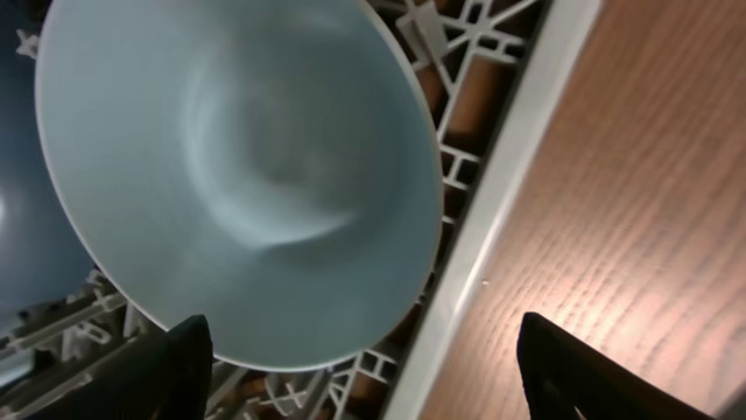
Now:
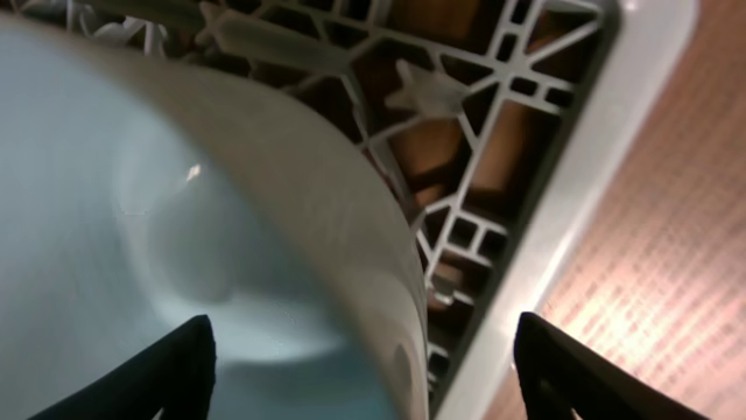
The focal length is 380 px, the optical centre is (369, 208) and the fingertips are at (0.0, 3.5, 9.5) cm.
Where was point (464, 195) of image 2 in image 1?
[444, 132]
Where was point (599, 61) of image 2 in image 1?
[541, 21]
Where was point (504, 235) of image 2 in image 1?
[476, 162]
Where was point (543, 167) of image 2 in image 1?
[504, 107]
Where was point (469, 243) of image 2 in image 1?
[448, 171]
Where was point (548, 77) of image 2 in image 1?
[506, 35]
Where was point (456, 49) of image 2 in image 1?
[437, 14]
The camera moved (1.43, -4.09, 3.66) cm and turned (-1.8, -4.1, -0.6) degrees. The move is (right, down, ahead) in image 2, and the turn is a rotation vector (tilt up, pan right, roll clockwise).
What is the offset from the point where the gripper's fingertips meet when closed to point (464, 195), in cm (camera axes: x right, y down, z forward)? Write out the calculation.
In image 1: (444, 132)
Lens distortion: small
Corrected for the turn = (444, 132) rotated by (1.8, 4.1, 0.6) degrees = (474, 119)
Shift in y = 119 - 195 = -76 px
Pixels from centre = 119 - 208 = -89 px
Depth = (focal length * move down - pixels from centre * move ahead) / shift = (380 * (-4.09) - (-89) * 3.66) / (-76) = (-1554.2 - (-325.74)) / (-76) = -1228.46 / (-76) = 16.2 cm
Right of the camera = (x - centre x) * depth / focal length = (464 - 369) * 16.2 / 380 = 4.0 cm
Down from the camera = (y - centre y) * depth / focal length = (195 - 208) * 16.2 / 380 = -0.6 cm
Offset = (right, down, depth) - fingertips = (4.0, -0.6, 16.2) - (0.0, 3.5, 9.5) = (4.0, -4.1, 6.7) cm
Between the fingers? no
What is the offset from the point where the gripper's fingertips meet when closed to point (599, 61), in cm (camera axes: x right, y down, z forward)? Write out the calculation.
In image 1: (541, 21)
Lens distortion: small
Corrected for the turn = (541, 21) rotated by (1.8, 4.1, 0.6) degrees = (580, 1)
Shift in y = 1 - 61 = -60 px
Pixels from centre = 1 - 208 = -207 px
Depth = (focal length * move down - pixels from centre * move ahead) / shift = (380 * (-4.09) - (-207) * 3.66) / (-60) = (-1554.2 - (-757.62)) / (-60) = -796.58 / (-60) = 13.3 cm
Right of the camera = (x - centre x) * depth / focal length = (599 - 369) * 13.3 / 380 = 8.1 cm
Down from the camera = (y - centre y) * depth / focal length = (61 - 208) * 13.3 / 380 = -5.1 cm
Offset = (right, down, depth) - fingertips = (8.1, -5.1, 13.3) - (0.0, 3.5, 9.5) = (8.1, -8.6, 3.8) cm
Between the fingers? no
